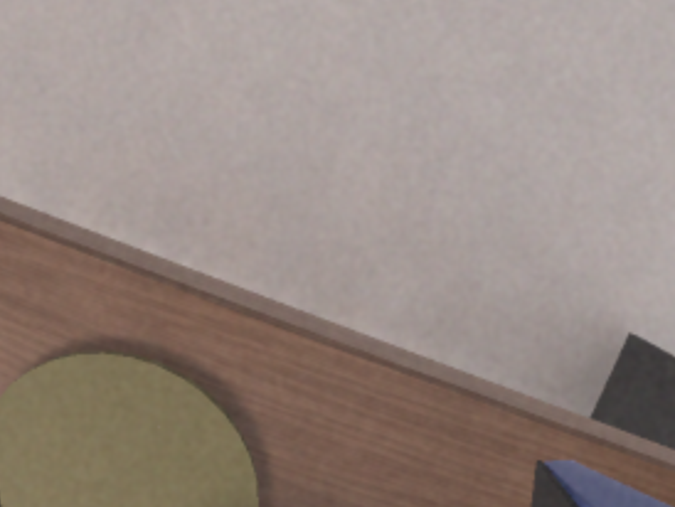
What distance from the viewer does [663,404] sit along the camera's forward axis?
0.756 m

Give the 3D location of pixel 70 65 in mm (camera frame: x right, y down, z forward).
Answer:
(-327, -237, 811)

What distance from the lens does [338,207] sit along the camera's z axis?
85.4 cm

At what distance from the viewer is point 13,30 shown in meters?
0.799

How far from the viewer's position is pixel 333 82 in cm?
83.4

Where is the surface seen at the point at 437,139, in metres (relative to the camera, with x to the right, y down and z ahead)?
(0.122, -0.140, 0.851)

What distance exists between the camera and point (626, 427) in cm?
81.3

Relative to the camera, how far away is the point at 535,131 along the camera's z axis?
85.7cm

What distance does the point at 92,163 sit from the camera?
2.718 feet

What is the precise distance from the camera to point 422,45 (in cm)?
83.5

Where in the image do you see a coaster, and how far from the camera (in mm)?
(119, 481), 210 mm
